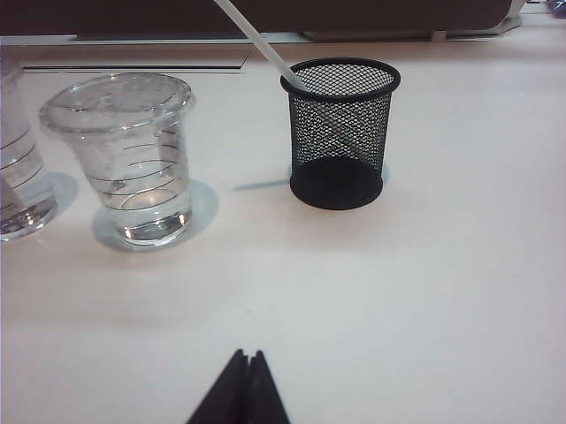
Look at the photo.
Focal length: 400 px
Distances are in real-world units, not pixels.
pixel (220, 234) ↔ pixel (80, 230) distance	11.4cm
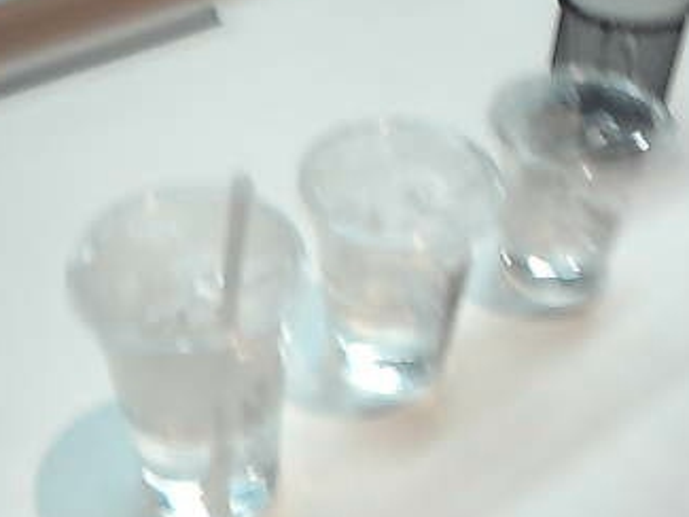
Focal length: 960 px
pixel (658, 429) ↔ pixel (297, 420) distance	18.4cm
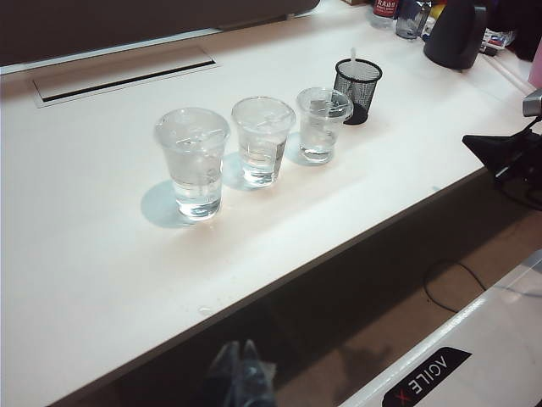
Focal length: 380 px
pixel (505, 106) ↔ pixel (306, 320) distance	85.7cm
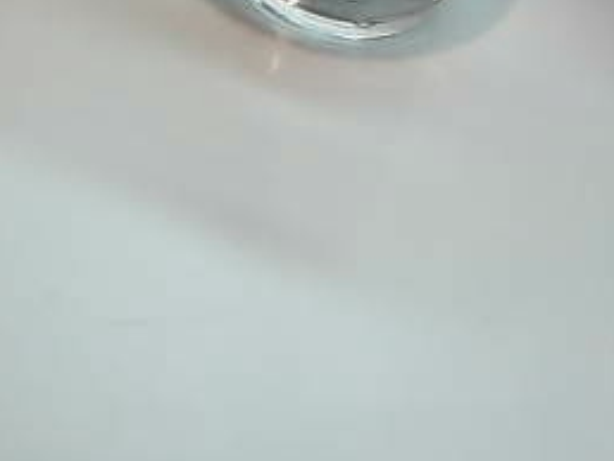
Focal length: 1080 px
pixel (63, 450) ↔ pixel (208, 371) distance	3.2cm
